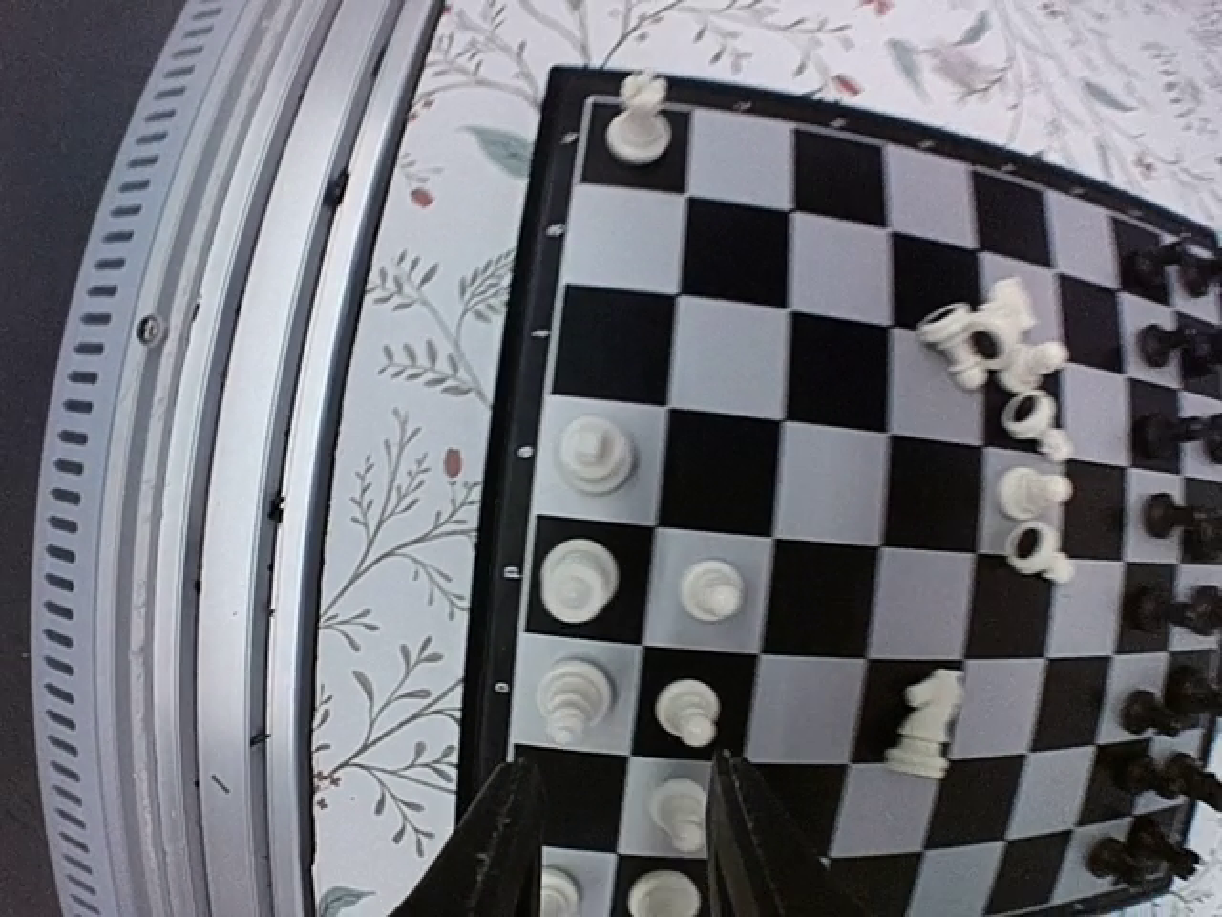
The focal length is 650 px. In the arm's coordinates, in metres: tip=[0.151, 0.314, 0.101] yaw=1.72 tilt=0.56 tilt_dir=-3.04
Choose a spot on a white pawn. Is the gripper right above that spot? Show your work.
White pawn: pixel (678, 812)
Spot straight below the gripper: (614, 686)
Error right in the image ≈ 0.017 m
Error up in the image ≈ -0.038 m
Image right, in the arm's axes = (cos(yaw), sin(yaw)) = (cos(1.72), sin(1.72)) = (-0.149, 0.989)
Image up, in the arm's axes = (-sin(yaw), cos(yaw)) = (-0.989, -0.149)
Move = error right * image right + error up * image up = 0.017 * (-0.149, 0.989) + (-0.038) * (-0.989, -0.149) = (0.035, 0.022) m
Goal = tip + move = (0.151, 0.314) + (0.035, 0.022) = (0.186, 0.336) m
Length of the move = sqrt(0.035^2 + 0.022^2) = 0.041 m
Lined up (within 0.02 m)? 0.041 >= 0.02, so no
